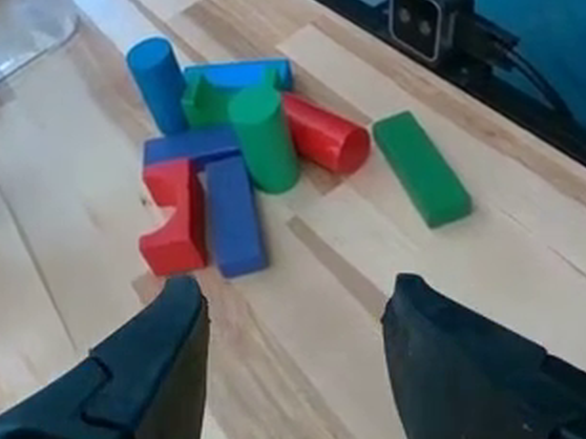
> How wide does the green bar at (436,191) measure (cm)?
2.6 cm
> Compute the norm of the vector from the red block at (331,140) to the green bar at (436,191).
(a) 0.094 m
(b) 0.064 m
b
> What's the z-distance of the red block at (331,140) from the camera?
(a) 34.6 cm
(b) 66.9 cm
a
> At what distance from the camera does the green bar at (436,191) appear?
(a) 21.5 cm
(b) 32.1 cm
b
